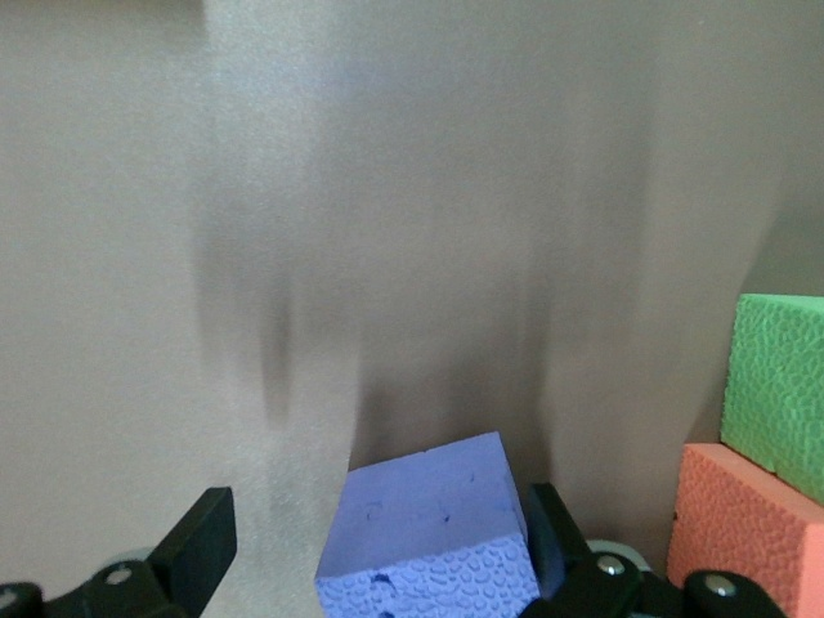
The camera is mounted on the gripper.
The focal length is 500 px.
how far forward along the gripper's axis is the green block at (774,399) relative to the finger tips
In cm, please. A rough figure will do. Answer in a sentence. Projected onto the approach axis, the distance from the fingertips to the green block at (774,399) comes to 1 centimeter.
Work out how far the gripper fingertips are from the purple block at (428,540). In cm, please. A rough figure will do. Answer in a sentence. From the end effector fingertips to the purple block at (428,540) it is 3 centimeters.
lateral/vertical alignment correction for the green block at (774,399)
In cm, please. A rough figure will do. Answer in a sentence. For the TCP to aim directly at the green block at (774,399), the required in-plane correction is 14 centimeters right and 3 centimeters up.
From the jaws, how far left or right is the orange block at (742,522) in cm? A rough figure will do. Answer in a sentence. Taken left-right from the claw, the orange block at (742,522) is located 12 centimeters right.
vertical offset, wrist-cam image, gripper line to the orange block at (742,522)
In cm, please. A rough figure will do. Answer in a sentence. Relative to where the jaws point in the wrist view, the orange block at (742,522) is 1 centimeter down.
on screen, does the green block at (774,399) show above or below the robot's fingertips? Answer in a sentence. In the picture, the green block at (774,399) is above the robot's fingertips.
